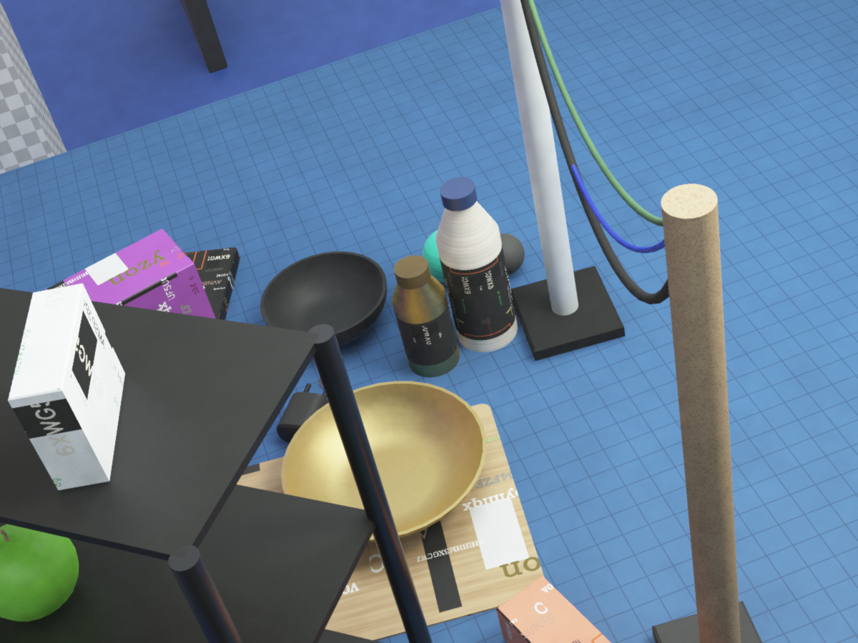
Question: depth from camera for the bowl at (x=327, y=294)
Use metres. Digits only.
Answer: 1.33

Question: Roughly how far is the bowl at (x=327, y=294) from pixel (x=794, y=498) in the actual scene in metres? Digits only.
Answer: 0.50

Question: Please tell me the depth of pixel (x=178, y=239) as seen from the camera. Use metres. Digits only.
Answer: 1.45

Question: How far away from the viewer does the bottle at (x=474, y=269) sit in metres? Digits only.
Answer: 1.17

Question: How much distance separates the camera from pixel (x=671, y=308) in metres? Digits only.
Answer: 0.71

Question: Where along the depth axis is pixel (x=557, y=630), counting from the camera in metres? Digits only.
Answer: 0.96

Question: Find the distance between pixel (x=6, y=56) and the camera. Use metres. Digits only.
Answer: 2.30

